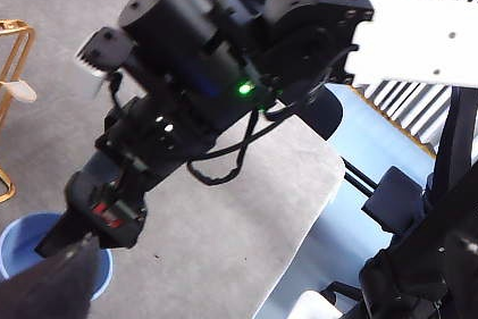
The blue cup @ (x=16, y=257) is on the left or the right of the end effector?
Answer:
left
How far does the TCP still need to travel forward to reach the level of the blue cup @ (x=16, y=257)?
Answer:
23.7 cm
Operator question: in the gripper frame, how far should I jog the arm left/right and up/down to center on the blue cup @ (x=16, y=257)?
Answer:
left 20.2 cm, down 15.3 cm
